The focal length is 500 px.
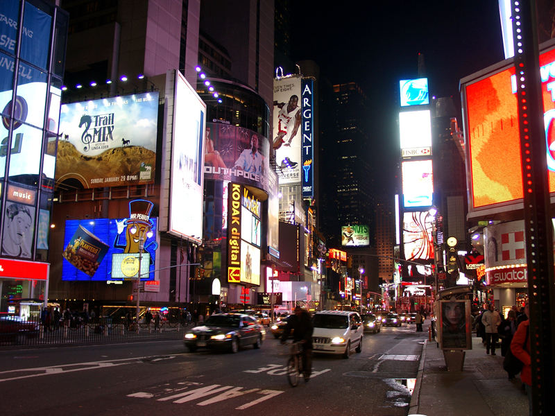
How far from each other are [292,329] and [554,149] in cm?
873

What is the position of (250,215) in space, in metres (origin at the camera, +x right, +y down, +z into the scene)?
(-4.19, 1.25, 78.38)

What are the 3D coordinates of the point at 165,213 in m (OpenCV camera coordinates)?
(-12.59, 0.58, 56.19)

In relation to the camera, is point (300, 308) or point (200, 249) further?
point (200, 249)

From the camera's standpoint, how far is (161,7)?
69000 millimetres

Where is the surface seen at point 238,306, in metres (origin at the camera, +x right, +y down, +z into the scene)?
(-5.67, 14.19, 72.31)

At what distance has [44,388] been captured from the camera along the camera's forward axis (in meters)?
10.4

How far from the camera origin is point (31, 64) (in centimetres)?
3619

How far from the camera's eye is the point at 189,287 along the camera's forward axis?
6650 centimetres

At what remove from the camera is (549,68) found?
49.1ft

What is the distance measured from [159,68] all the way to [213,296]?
31714 millimetres

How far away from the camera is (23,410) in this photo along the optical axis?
8.27 metres

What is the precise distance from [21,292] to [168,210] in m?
22.3

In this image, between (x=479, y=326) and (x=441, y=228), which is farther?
(x=441, y=228)

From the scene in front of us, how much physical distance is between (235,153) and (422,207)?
2872 centimetres

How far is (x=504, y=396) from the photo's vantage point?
9461 mm

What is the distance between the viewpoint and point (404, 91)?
66.4m

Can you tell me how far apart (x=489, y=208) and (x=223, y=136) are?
61.5 metres

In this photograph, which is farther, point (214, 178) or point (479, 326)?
point (214, 178)

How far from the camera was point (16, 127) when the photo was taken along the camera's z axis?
34.8m

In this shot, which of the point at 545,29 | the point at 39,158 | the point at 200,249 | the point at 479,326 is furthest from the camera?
the point at 200,249

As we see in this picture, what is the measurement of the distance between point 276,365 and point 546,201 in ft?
46.4

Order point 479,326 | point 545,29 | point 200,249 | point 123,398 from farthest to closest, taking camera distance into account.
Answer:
1. point 200,249
2. point 479,326
3. point 545,29
4. point 123,398
